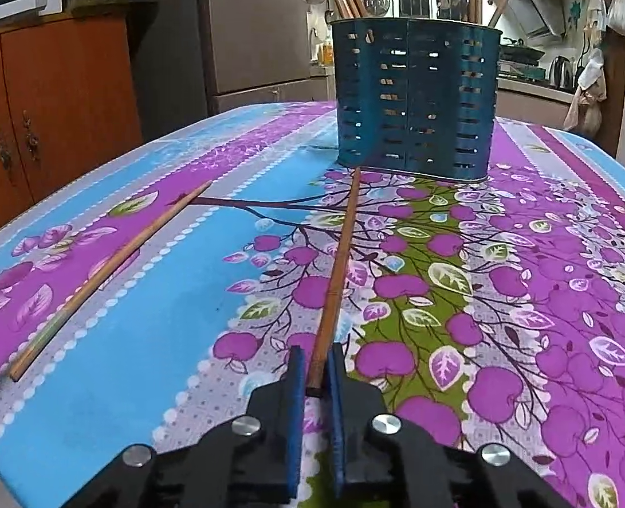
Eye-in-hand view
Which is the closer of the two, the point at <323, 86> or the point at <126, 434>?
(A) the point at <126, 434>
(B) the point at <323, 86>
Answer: A
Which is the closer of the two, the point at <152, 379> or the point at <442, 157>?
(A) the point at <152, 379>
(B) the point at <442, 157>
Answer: A
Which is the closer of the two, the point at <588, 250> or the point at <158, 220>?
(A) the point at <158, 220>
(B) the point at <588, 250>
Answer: B
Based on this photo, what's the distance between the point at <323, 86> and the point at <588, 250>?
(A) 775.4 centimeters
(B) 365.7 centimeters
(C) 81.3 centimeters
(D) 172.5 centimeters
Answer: D
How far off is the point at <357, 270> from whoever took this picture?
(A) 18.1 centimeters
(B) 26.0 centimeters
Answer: A
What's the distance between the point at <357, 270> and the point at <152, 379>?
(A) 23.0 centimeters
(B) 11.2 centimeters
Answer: B
